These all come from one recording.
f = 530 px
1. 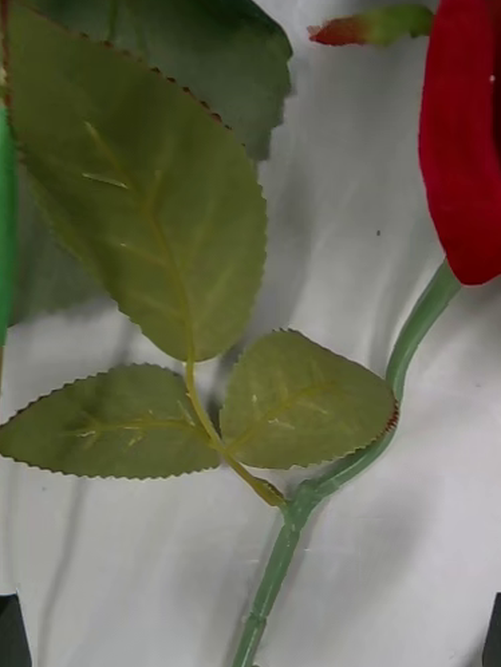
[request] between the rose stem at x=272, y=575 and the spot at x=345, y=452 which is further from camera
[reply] the rose stem at x=272, y=575
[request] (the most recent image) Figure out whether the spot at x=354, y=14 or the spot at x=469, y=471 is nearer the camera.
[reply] the spot at x=354, y=14
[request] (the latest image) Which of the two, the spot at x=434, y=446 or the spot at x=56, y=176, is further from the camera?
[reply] the spot at x=434, y=446
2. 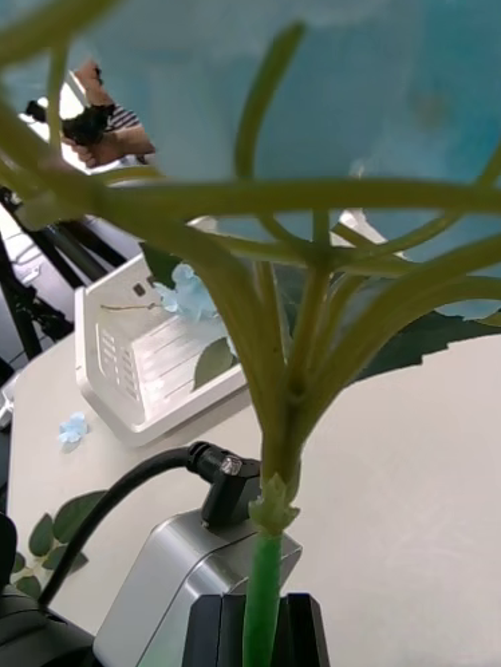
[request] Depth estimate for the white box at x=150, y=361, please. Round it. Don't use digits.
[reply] seventy-eight centimetres
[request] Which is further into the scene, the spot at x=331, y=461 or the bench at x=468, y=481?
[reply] the spot at x=331, y=461
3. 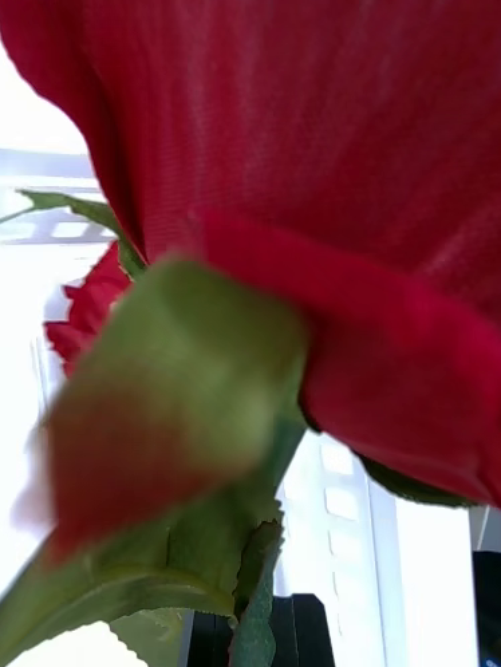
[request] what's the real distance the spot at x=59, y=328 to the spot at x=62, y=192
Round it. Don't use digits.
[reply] eight centimetres
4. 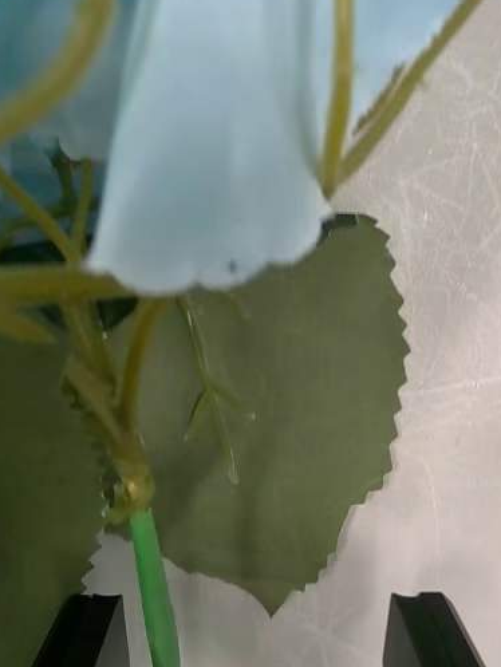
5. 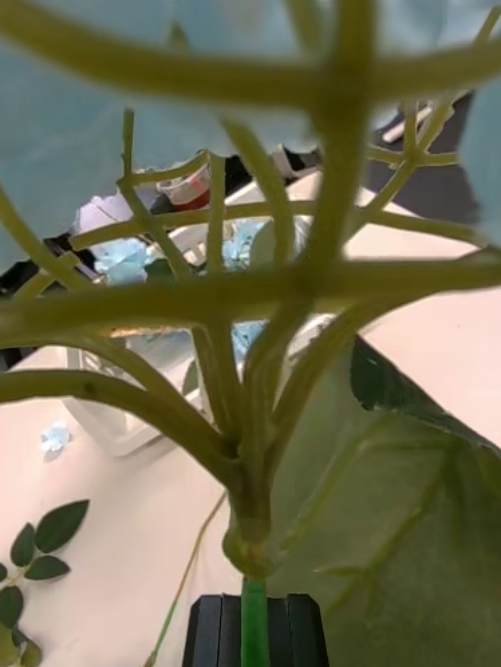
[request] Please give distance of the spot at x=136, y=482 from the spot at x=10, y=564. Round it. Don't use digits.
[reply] eighteen centimetres
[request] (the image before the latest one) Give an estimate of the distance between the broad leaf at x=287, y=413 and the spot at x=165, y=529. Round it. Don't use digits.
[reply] four centimetres
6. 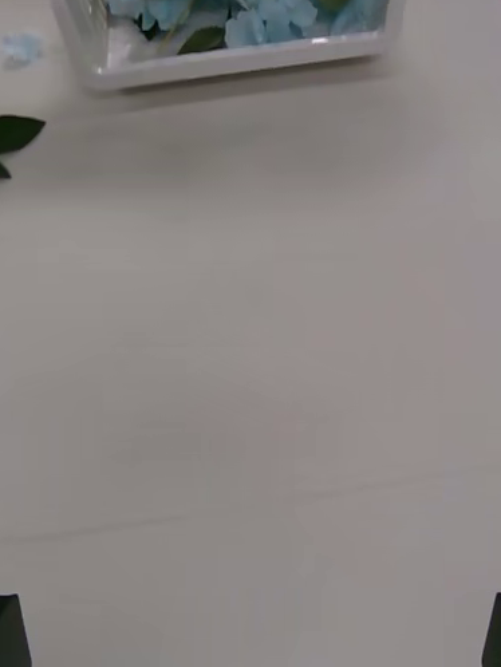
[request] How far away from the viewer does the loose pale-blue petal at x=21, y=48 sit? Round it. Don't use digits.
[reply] sixty-nine centimetres
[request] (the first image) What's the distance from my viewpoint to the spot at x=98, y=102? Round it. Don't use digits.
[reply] nine centimetres
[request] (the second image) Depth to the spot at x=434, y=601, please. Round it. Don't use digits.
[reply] thirty-nine centimetres
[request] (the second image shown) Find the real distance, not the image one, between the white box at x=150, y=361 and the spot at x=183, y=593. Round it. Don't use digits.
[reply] sixty-seven centimetres
